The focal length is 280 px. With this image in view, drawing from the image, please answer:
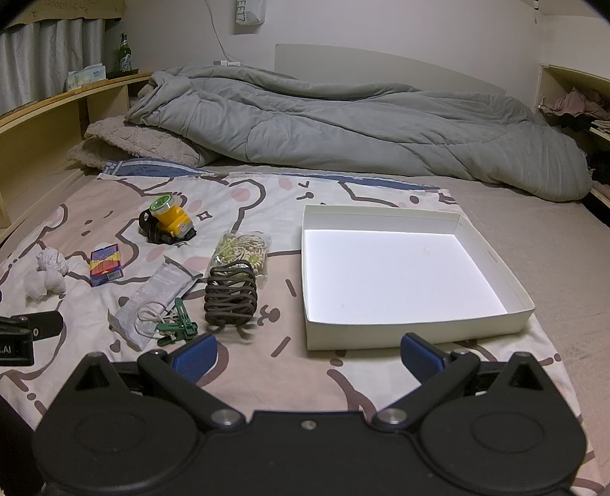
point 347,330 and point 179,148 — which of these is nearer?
point 347,330

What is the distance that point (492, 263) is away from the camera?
40.8cm

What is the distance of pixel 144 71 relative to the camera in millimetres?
1021

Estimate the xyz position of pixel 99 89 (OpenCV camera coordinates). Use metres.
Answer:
(-0.760, -0.629, 0.651)

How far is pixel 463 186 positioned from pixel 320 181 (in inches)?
18.59

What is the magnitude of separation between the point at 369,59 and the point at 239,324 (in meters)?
1.257

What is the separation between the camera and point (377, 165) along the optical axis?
2.551 feet

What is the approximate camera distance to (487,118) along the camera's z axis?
909mm

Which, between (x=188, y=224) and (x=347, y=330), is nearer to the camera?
(x=347, y=330)

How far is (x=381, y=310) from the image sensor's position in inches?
14.35

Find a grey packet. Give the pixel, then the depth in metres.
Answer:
(153, 301), 0.320 metres

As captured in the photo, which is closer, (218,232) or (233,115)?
(218,232)

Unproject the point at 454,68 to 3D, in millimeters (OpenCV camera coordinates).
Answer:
(691, -947, 993)

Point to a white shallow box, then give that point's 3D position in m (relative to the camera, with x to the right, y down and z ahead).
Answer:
(406, 280), at (0.145, 0.024, 0.415)

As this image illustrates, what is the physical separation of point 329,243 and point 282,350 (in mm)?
229

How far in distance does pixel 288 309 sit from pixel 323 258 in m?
0.125

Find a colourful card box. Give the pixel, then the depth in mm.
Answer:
(106, 264), 381 mm

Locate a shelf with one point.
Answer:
[572,105]

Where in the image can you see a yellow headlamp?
(170,223)

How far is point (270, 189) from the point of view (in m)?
0.599

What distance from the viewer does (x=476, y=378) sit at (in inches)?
2.97

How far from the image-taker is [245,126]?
2.487 feet
